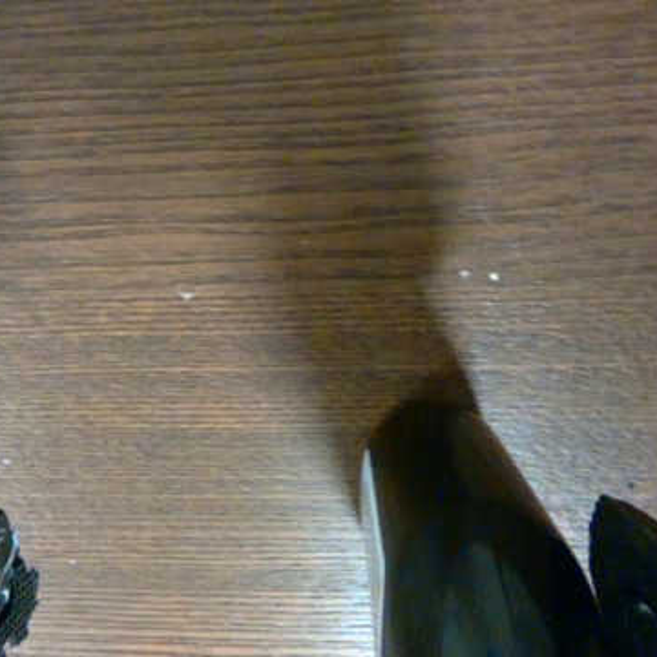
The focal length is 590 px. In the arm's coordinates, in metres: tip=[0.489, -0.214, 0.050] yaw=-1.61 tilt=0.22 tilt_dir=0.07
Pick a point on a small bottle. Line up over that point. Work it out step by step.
Small bottle: at (479, 583)
Where the gripper would land: (283, 417)
Error right in the picture ≈ 0.030 m
Error up in the picture ≈ 0.000 m
Picture right, in the arm's axes = (cos(yaw), sin(yaw)) = (cos(-1.61), sin(-1.61)) = (-0.039, -0.999)
Picture up, in the arm's axes = (-sin(yaw), cos(yaw)) = (0.999, -0.039)
Move = error right * picture right + error up * picture up = 0.030 * (-0.039, -0.999) + 0.000 * (0.999, -0.039) = (-0.001, -0.030) m
Goal = tip + move = (0.489, -0.214) + (-0.001, -0.030) = (0.488, -0.244) m
Distance to move = sqrt((-0.001)^2 + (-0.030)^2) = 0.030 m
Lined up to begin with (within 0.02 m)? 0.030 >= 0.02, so no
